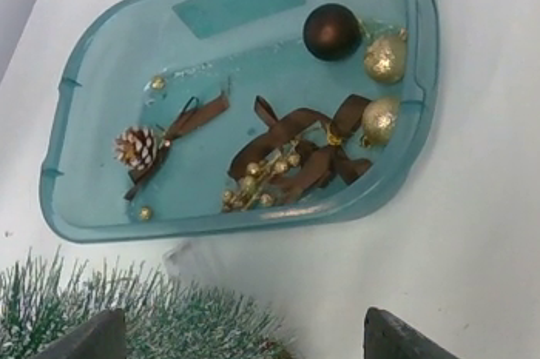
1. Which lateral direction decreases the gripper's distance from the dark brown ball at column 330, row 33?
right
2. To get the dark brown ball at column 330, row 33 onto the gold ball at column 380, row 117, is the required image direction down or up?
down
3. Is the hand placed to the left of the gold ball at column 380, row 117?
yes
